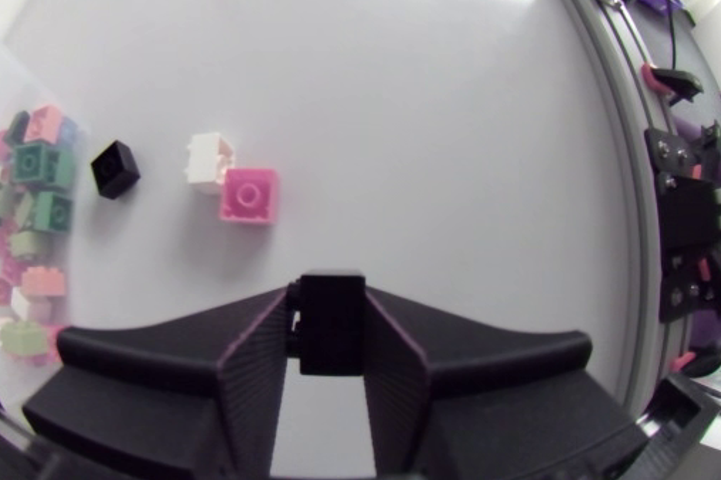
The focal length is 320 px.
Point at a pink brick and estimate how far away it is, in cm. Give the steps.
Location: (249, 195)
Endpoints: (248, 222), (250, 169)
Size in the image = √((250 - 248)² + (222 - 169)²) = 53 px
Real size ≈ 3.2 cm
Depth = focal length × real size / size in the image = 320 × 3.2 / 53 = 19.3 cm
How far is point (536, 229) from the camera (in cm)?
19.2
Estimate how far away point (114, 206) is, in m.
0.22
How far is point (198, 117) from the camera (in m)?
0.23
